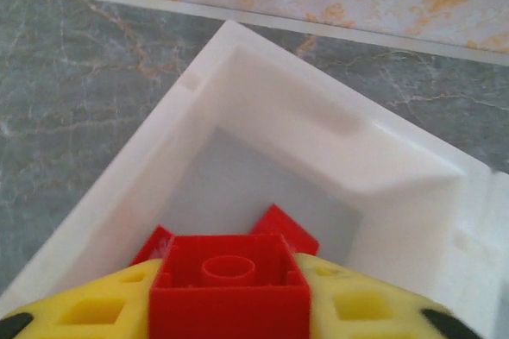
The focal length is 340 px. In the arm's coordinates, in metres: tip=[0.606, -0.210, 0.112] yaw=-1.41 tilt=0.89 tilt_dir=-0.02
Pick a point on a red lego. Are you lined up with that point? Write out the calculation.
Red lego: at (229, 294)
Spot straight below the gripper: (233, 273)
Gap right in the picture ~ -0.006 m
Gap up in the picture ~ -0.006 m
Picture right, in the arm's axes = (cos(yaw), sin(yaw)) = (cos(-1.41), sin(-1.41)) = (0.160, -0.987)
Picture up, in the arm's axes = (-sin(yaw), cos(yaw)) = (0.987, 0.160)
Move = gap right * picture right + gap up * picture up = -0.006 * (0.160, -0.987) + (-0.006) * (0.987, 0.160) = (-0.007, 0.005) m
New position = tip + move = (0.606, -0.210) + (-0.007, 0.005) = (0.599, -0.205) m
Length of the move = sqrt((-0.007)**2 + 0.005**2) = 0.009 m
Lined up (within 0.02 m)? 0.009 < 0.02, so yes
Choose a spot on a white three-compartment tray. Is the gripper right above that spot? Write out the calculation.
White three-compartment tray: at (254, 129)
Spot straight below the gripper: (233, 273)
Gap right in the picture ~ 0.023 m
Gap up in the picture ~ 0.074 m
Picture right, in the arm's axes = (cos(yaw), sin(yaw)) = (cos(-1.41), sin(-1.41)) = (0.160, -0.987)
Picture up, in the arm's axes = (-sin(yaw), cos(yaw)) = (0.987, 0.160)
Move = gap right * picture right + gap up * picture up = 0.023 * (0.160, -0.987) + 0.074 * (0.987, 0.160) = (0.077, -0.011) m
New position = tip + move = (0.606, -0.210) + (0.077, -0.011) = (0.683, -0.221) m
Length of the move = sqrt(0.077**2 + (-0.011)**2) = 0.078 m
Lined up (within 0.02 m)? 0.078 >= 0.02, so no
